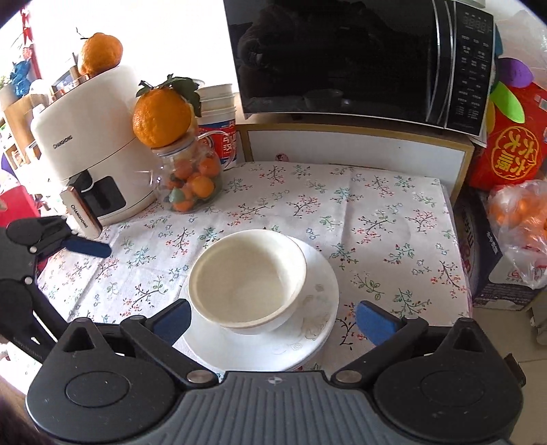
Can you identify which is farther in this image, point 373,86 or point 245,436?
point 373,86

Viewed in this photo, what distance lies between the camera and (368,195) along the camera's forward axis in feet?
1.376

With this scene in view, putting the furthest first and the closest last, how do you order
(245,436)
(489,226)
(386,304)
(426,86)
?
1. (489,226)
2. (426,86)
3. (386,304)
4. (245,436)

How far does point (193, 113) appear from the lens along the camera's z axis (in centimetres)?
38.2

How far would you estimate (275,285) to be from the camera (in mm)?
270

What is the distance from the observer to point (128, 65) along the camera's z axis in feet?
1.138

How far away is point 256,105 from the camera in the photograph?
0.418m

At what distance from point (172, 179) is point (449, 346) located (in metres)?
0.442

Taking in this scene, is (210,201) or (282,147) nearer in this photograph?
(210,201)

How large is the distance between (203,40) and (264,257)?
22.78 inches

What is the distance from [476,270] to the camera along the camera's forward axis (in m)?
0.513

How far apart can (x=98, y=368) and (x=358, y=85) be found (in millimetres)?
458

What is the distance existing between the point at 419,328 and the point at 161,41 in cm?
80.3

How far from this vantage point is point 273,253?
0.895ft

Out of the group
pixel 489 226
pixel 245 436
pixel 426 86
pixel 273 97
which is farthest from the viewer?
pixel 489 226

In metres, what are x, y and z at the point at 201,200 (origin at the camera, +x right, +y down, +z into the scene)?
(-0.133, -0.071, 0.434)

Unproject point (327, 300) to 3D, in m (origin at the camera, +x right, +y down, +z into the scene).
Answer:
(0.052, 0.061, 0.253)

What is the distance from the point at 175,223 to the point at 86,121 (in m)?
0.255

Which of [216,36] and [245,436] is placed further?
[216,36]

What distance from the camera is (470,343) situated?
0.205ft

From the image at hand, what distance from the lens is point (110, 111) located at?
0.332 meters

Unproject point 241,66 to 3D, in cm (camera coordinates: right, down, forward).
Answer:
(-6.1, -30.4, 36.5)

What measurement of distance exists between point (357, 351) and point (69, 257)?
562 millimetres
